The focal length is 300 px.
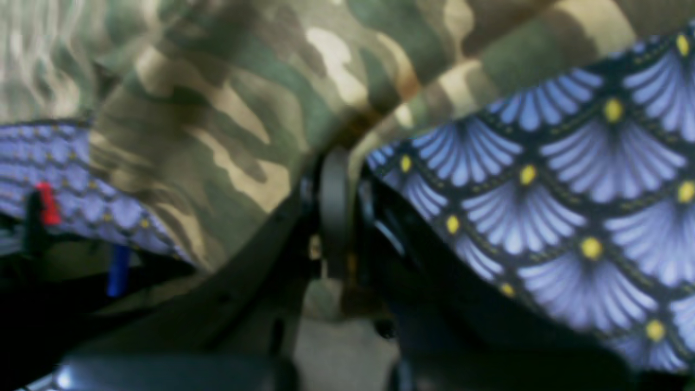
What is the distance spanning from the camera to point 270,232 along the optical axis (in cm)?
7.9
